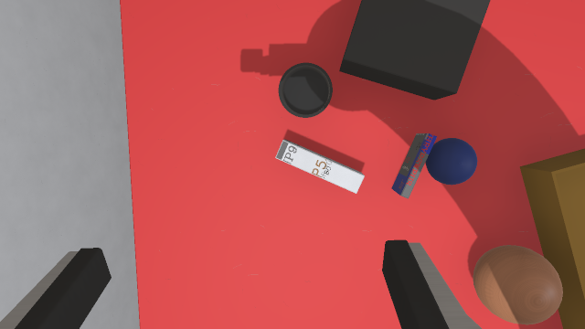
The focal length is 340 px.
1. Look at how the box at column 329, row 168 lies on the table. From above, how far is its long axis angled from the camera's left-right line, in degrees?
Around 23°.
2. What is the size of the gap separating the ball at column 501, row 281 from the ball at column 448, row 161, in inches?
Around 2.6 inches.
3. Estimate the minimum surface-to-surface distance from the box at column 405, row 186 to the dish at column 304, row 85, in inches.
Around 3.5 inches.
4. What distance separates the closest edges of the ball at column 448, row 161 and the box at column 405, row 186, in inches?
Around 0.2 inches.
